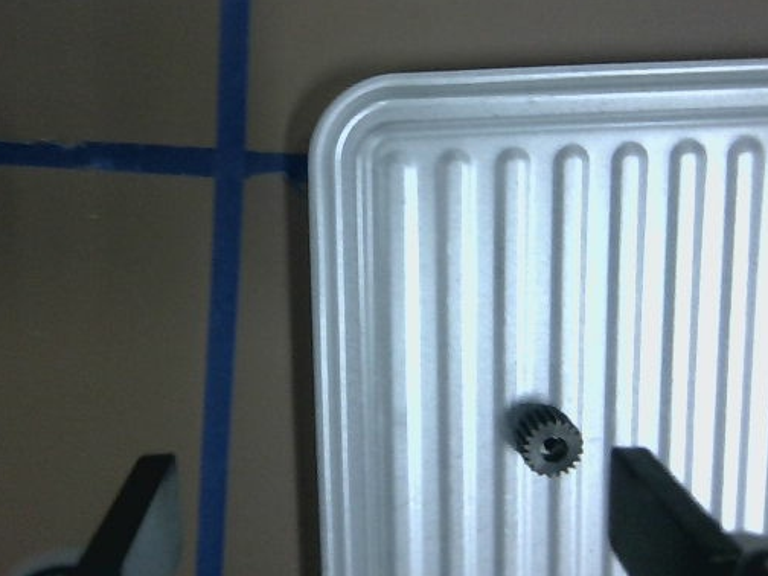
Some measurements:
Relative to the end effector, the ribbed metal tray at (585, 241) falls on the right.
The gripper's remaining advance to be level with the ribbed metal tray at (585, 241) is 9.3 cm.
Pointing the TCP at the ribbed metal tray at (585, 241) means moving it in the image up.
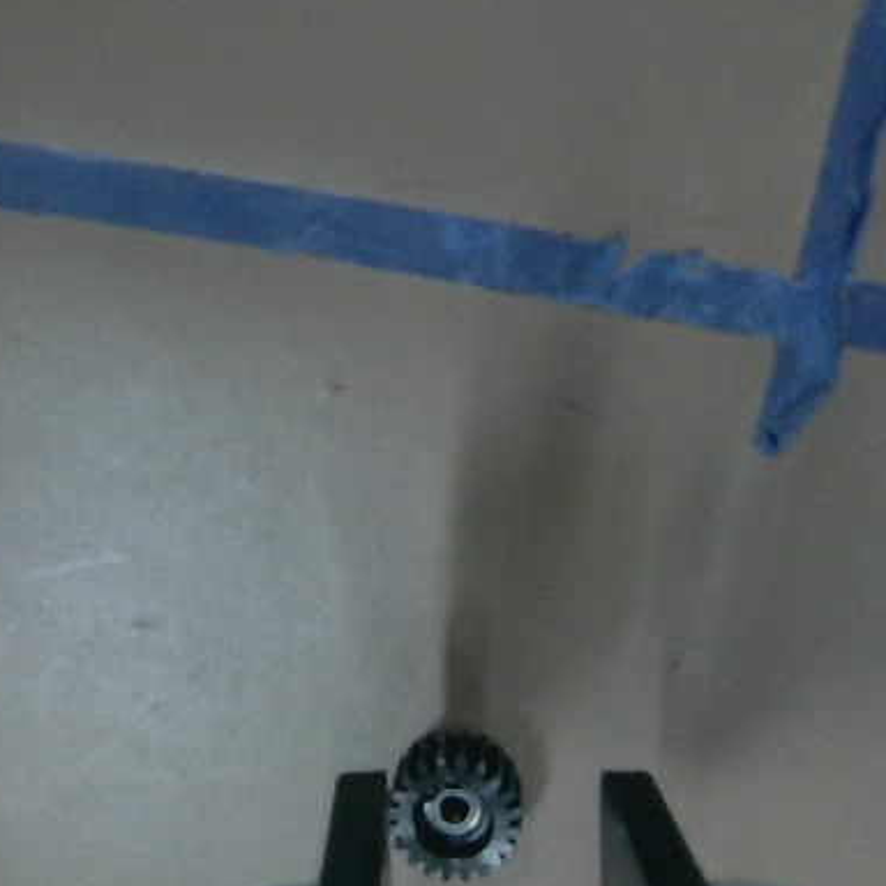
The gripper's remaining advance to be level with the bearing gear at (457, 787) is 1.3 cm.
